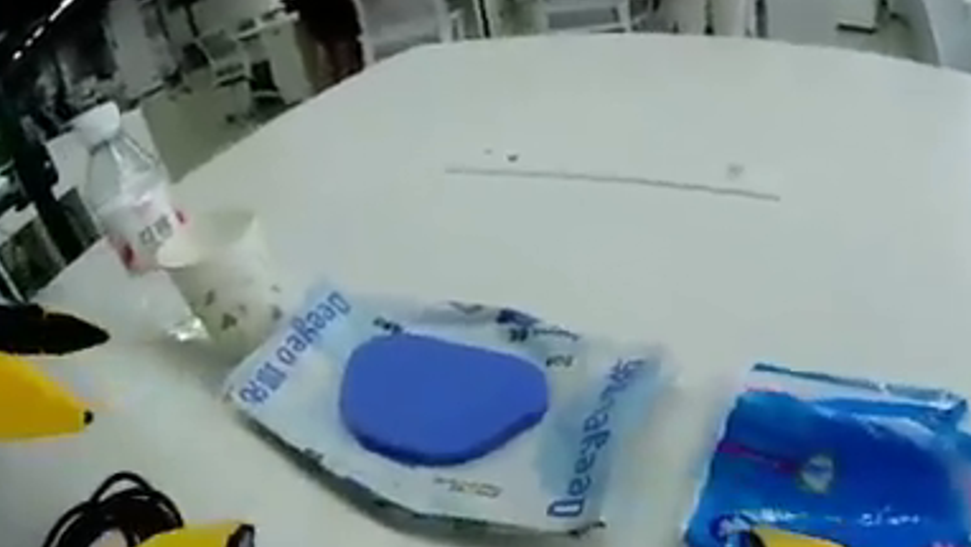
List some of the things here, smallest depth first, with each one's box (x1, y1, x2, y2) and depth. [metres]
1. white blue plastic packet: [224, 282, 661, 534]; 0.203 m
2. blue oval object: [341, 333, 549, 466]; 0.255 m
3. paper cup: [160, 211, 285, 361]; 0.277 m
4. clear plastic bottle: [74, 102, 203, 341]; 0.288 m
5. white office chair: [196, 28, 252, 120]; 4.130 m

